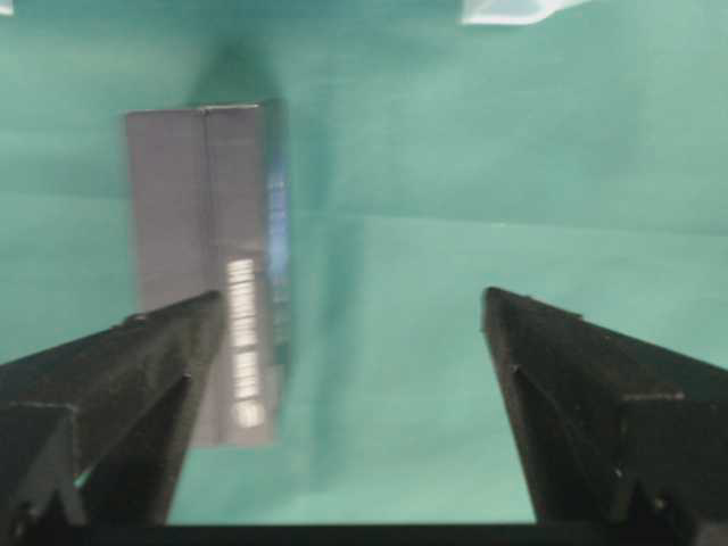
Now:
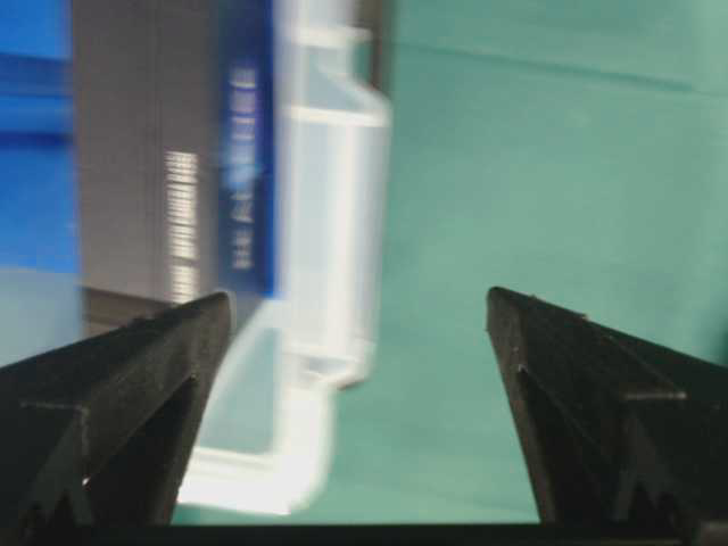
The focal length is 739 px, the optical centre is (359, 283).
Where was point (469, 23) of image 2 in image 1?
out of view
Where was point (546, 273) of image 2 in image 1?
out of view
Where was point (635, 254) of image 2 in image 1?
out of view
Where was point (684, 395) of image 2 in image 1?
on the gripper
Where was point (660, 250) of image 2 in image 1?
out of view
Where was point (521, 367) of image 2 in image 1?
on the gripper
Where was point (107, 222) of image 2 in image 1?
out of view
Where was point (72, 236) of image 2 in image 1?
out of view
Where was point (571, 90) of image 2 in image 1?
out of view
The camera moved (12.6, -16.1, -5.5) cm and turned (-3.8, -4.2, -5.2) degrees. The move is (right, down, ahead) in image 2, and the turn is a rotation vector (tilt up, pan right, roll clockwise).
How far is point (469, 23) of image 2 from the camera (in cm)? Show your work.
Match in image 1: out of view, so can't triangulate
Depth by eye ≈ 34.6 cm
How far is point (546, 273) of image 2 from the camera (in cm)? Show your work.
Match in image 1: out of view, so can't triangulate
Depth by eye ≈ 37.6 cm
